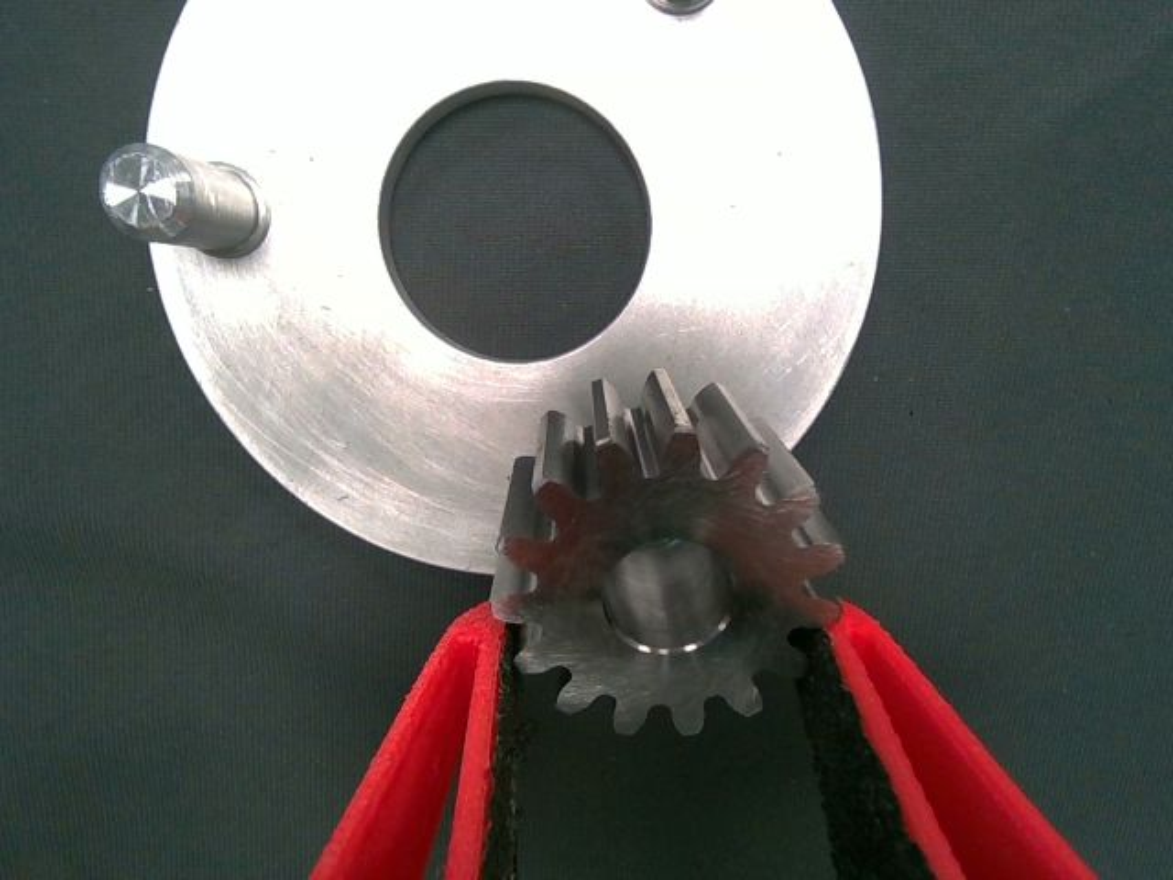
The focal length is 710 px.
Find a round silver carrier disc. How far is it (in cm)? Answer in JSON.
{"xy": [393, 429], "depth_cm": 14.2}
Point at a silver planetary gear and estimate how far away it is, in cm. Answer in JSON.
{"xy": [666, 532], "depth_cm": 7.9}
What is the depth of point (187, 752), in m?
0.159
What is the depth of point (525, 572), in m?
0.082
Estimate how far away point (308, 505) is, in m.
0.145
